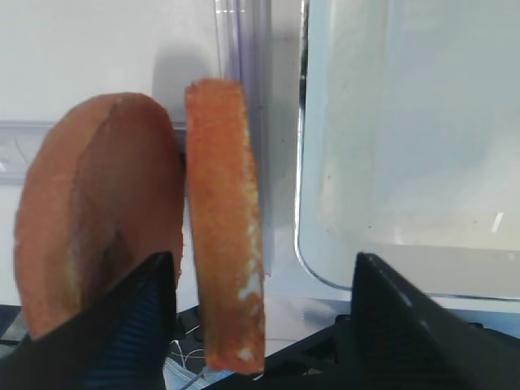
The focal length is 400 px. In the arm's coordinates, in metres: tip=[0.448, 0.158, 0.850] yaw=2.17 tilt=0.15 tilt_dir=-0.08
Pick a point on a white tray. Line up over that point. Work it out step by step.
White tray: pixel (409, 168)
Spot straight below the gripper: (264, 268)
Gap right in the image ≈ 0.060 m
Gap up in the image ≈ 0.000 m
Image right, in the arm's axes = (cos(yaw), sin(yaw)) = (cos(2.17), sin(2.17)) = (-0.564, 0.826)
Image up, in the arm's axes = (-sin(yaw), cos(yaw)) = (-0.826, -0.564)
Move = gap right * image right + gap up * image up = 0.060 * (-0.564, 0.826) + 0.000 * (-0.826, -0.564) = (-0.034, 0.050) m
New position = tip + move = (0.448, 0.158) + (-0.034, 0.050) = (0.414, 0.208) m
Distance to move = sqrt((-0.034)^2 + 0.050^2) = 0.060 m
Already lined up (within 0.02 m)? 0.060 >= 0.02, so no
